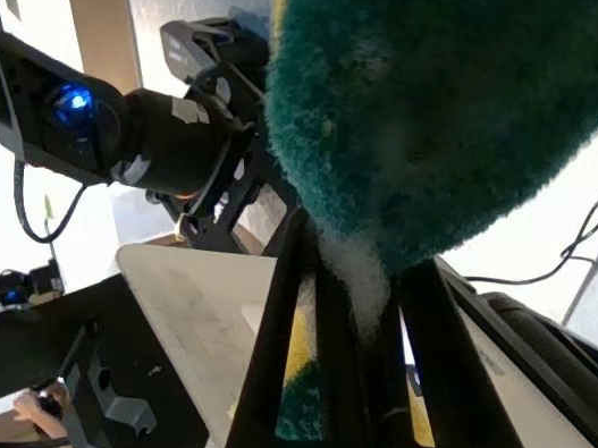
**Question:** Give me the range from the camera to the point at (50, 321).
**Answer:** Estimated at 29.4 cm.

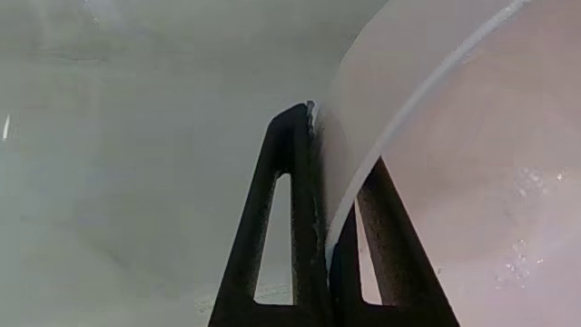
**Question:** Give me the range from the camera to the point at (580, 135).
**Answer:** Estimated at 17.4 cm.

